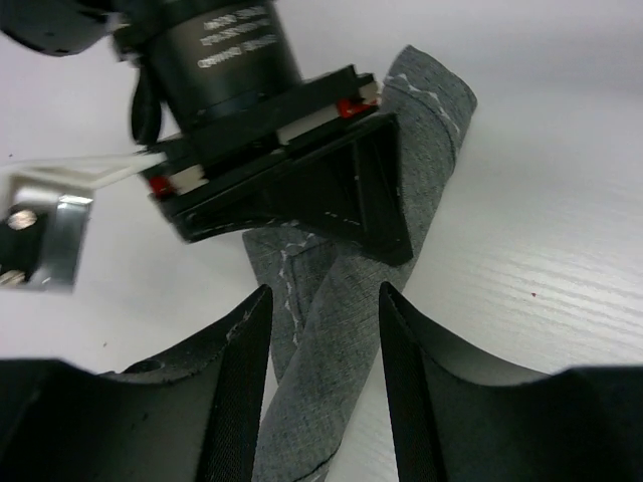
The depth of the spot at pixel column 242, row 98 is 140 millimetres.
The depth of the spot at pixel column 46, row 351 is 303 millimetres.
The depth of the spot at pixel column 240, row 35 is 135 millimetres.
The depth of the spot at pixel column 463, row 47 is 247 millimetres.
